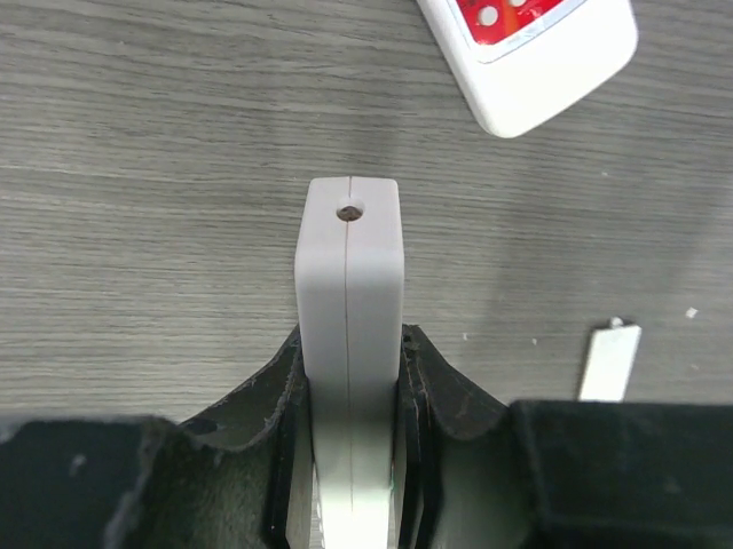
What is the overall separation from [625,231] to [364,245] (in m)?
0.157

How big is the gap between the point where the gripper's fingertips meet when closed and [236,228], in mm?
60

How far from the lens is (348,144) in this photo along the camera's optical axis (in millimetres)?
166

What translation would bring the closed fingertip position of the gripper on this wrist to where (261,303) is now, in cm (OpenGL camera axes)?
(-3.8, 0.8, -3.9)

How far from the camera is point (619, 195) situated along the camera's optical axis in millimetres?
195

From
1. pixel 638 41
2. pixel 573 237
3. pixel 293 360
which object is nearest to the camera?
pixel 293 360

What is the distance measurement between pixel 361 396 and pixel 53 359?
0.459ft

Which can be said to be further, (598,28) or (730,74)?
(730,74)

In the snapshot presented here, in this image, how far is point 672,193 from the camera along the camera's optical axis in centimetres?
19.9

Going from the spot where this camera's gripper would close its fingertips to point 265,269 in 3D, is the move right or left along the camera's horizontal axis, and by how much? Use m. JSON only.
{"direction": "left", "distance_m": 0.035}

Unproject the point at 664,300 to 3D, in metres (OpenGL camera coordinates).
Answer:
(0.138, -0.012, -0.226)

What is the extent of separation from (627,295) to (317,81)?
0.163m

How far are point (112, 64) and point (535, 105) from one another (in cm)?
12.8

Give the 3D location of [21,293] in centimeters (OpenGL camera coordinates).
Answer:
(-11.8, -0.6, -16.9)

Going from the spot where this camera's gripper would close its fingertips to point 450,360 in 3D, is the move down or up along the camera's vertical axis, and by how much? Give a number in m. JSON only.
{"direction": "down", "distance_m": 0.020}

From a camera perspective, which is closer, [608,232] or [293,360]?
[293,360]

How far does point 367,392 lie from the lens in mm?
103

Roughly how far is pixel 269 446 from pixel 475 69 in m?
0.126

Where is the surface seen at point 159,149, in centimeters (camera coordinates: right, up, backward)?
(-6.5, 3.9, -15.6)

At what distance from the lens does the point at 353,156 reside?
0.551ft

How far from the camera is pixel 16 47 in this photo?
136mm

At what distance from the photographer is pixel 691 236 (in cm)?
21.1

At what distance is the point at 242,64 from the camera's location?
14.9 centimetres

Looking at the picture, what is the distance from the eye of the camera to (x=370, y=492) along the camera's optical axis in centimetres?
12.2

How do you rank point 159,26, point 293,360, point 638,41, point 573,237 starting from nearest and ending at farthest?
point 293,360 → point 159,26 → point 638,41 → point 573,237

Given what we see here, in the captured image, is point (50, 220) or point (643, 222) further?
point (643, 222)

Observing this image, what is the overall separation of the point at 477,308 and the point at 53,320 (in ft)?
0.529
